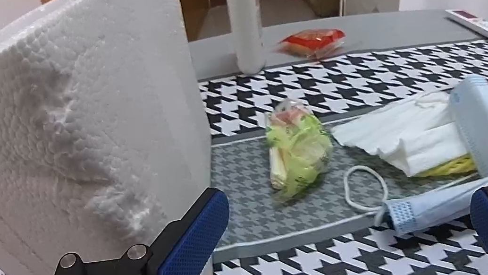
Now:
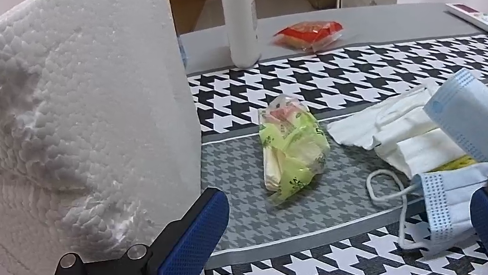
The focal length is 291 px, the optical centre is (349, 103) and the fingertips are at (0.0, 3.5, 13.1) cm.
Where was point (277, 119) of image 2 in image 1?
[282, 122]
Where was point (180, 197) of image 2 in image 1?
[191, 194]
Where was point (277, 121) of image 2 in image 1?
[282, 123]
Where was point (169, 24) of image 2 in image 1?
[181, 32]
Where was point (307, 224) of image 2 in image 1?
[311, 220]
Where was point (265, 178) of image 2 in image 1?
[272, 177]
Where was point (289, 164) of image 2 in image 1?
[294, 163]
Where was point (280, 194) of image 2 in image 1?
[285, 191]
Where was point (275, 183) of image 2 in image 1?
[281, 181]
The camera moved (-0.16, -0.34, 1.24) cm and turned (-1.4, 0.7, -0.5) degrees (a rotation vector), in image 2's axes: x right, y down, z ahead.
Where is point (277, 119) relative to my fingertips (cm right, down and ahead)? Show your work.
Same point in image 1: (282, 122)
Lens distortion: small
Corrected for the turn = (282, 122) rotated by (1.4, -0.7, 0.5) degrees = (278, 114)
Parallax in y = 114 - 119 = -5 px, too small to triangulate
Depth by eye: about 20.5 cm
Right of the camera = (x - centre x) * depth / focal length = (277 - 349) * 20.5 / 291 = -5.1 cm
Down from the camera = (y - centre y) * depth / focal length = (119 - 103) * 20.5 / 291 = 1.1 cm
From the fingertips = (right, down, depth) - fingertips = (-5.1, 1.1, 20.5) - (0.0, 3.5, 13.1) = (-5.1, -2.4, 7.4) cm
Between the fingers? no
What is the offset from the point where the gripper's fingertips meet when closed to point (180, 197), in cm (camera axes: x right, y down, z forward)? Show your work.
Same point in image 1: (191, 194)
Lens distortion: too large to triangulate
Depth by eye: about 13.7 cm
Right of the camera: about -9.4 cm
Down from the camera: about 5.2 cm
From the fingertips = (right, down, depth) - fingertips = (-9.4, 5.2, 13.7) - (0.0, 3.5, 13.1) = (-9.4, 1.7, 0.6) cm
Between the fingers? no
